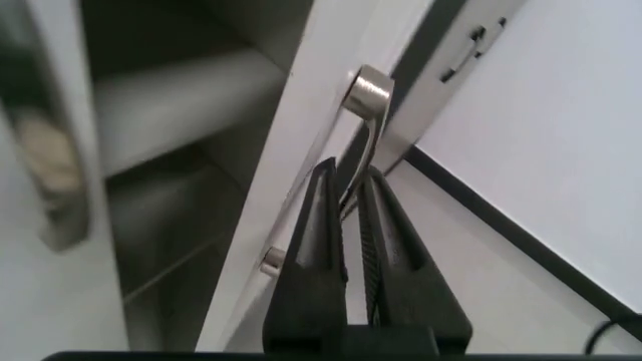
The depth of the spot at pixel (583,278) is 33 inches.
The spot at pixel (529,120) has a depth from the camera of 31 inches.
distance from the spot at pixel (529,120) to the spot at pixel (537,199) is roughly 8 inches
The actual distance between the spot at pixel (527,133) and the spot at pixel (544,215) is close to 9 inches.
The vector from the spot at pixel (583,278) to the spot at pixel (562,254) has a length of 3 inches.
Relative to the camera, the spot at pixel (527,133) sits at a depth of 32 inches.
The spot at pixel (544,215) lies at roughly 34 inches from the camera.
The spot at pixel (562,254) appears at a camera distance of 34 inches.
